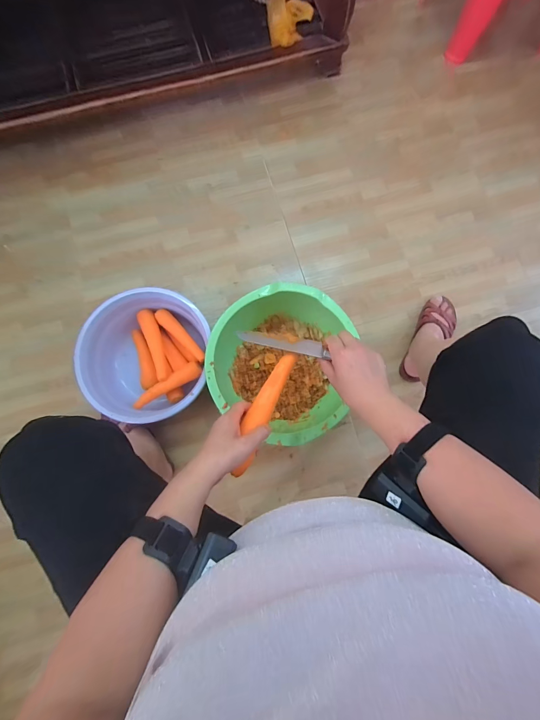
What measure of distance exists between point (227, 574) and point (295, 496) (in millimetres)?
509

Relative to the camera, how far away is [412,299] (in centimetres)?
83.6

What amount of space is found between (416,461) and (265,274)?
2.089ft

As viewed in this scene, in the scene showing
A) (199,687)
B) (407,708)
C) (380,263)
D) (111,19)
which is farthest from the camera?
(111,19)

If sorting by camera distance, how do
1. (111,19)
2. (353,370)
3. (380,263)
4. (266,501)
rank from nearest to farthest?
1. (353,370)
2. (266,501)
3. (380,263)
4. (111,19)

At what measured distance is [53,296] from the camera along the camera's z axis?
0.81 m

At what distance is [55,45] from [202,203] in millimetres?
678

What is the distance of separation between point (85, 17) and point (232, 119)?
56.3cm

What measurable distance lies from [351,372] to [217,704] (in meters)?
0.33

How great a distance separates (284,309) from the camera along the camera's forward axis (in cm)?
77.1

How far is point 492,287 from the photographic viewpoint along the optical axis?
85.3 cm

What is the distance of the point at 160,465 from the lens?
0.61m

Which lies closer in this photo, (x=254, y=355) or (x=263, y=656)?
(x=263, y=656)

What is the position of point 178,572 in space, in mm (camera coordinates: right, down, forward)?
(-88, 206, 302)

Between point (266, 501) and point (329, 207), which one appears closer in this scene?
point (266, 501)

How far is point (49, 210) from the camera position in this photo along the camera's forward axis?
33.95 inches

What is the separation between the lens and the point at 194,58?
897mm

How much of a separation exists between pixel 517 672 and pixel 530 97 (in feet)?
4.88

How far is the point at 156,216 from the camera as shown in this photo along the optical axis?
87.4 cm

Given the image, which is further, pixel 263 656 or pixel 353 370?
pixel 353 370

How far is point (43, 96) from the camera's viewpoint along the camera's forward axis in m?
0.85

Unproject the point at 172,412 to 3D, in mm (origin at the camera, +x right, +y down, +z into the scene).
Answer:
(-208, 112, 668)

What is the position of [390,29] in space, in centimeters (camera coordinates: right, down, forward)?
(38.6, -105.8, 99.6)
